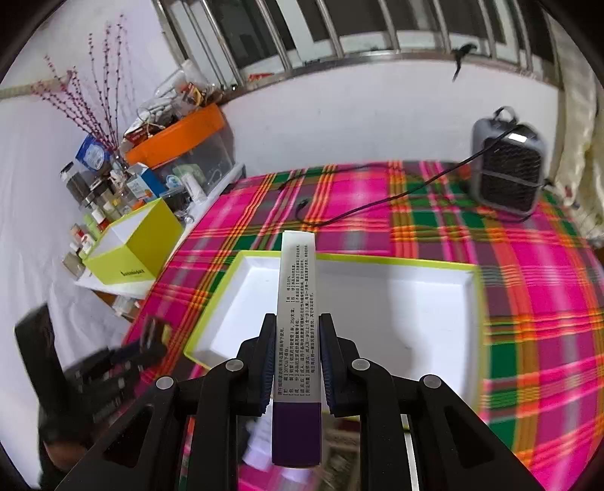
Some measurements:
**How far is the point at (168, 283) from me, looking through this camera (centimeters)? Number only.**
36.4

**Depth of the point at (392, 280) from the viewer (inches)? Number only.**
9.3

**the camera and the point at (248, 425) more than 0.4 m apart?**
No

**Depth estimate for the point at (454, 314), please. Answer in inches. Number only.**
7.4

